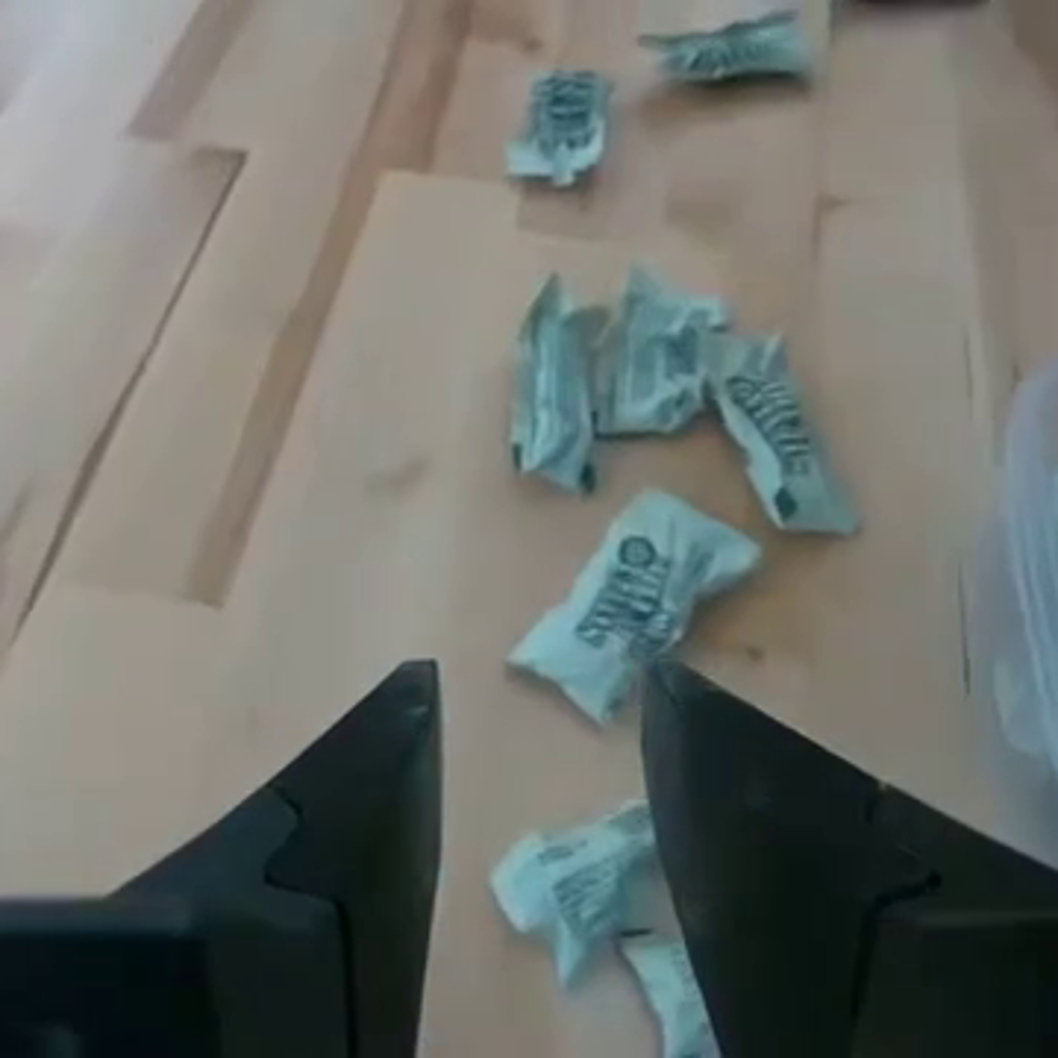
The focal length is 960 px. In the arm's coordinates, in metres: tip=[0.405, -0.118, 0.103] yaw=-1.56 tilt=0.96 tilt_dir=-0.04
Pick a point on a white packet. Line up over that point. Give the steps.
White packet: at (674, 556)
Where the gripper would land: (482, 905)
Error right in the image ≈ 0.044 m
Error up in the image ≈ 0.074 m
Image right, in the arm's axes = (cos(yaw), sin(yaw)) = (cos(-1.56), sin(-1.56)) = (0.011, -1.000)
Image up, in the arm's axes = (-sin(yaw), cos(yaw)) = (1.000, 0.011)
Move = error right × image right + error up × image up = 0.044 × (0.011, -1.000) + 0.074 × (1.000, 0.011) = (0.074, -0.043) m
Goal = tip + move = (0.405, -0.118) + (0.074, -0.043) = (0.479, -0.161) m
Length of the move = √(0.074² + (-0.043)²) = 0.086 m
Lined up before the move (within 0.02 m)? 0.086 ≥ 0.02, so no
